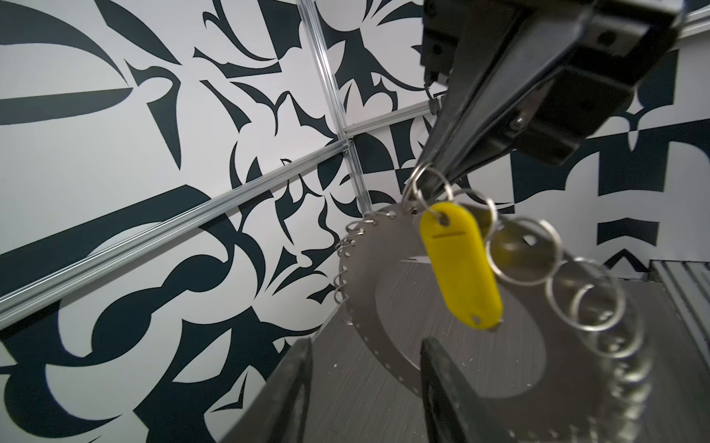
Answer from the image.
fingertip distance (the yellow key tag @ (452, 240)): 53mm
